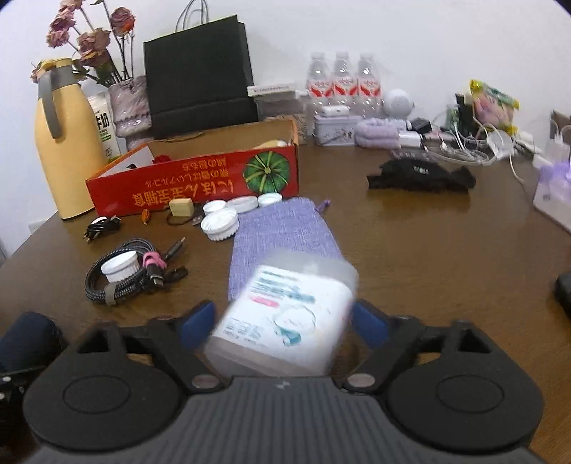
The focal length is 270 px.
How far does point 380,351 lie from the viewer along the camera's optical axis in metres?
0.07

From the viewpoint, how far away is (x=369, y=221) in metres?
0.28

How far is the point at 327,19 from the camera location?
493 millimetres

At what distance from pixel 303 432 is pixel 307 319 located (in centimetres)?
7.4

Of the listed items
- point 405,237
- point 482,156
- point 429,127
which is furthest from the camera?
point 429,127

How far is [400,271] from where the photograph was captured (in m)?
0.21

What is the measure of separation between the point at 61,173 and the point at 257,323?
0.48m

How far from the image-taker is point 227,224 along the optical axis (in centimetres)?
26.9

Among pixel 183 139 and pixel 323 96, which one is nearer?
pixel 183 139

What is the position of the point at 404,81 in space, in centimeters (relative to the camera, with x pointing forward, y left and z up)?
(56.9, -31.5, 42.0)

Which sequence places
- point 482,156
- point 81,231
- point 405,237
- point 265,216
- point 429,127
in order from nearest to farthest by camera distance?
point 405,237 < point 265,216 < point 81,231 < point 482,156 < point 429,127

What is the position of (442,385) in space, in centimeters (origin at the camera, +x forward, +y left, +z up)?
(4.7, -3.7, -3.4)

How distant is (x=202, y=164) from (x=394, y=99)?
504mm

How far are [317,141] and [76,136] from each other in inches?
19.72

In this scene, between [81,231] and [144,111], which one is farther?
[144,111]

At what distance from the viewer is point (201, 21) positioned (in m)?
0.49

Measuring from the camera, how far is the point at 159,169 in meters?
0.32

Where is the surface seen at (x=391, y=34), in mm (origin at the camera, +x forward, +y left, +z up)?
(497, -274, 531)

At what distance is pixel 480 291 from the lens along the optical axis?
175mm

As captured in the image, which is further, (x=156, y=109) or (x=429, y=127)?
(x=429, y=127)

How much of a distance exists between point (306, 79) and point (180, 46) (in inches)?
12.79

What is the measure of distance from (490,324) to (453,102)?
702 mm

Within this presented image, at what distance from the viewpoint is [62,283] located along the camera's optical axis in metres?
0.23
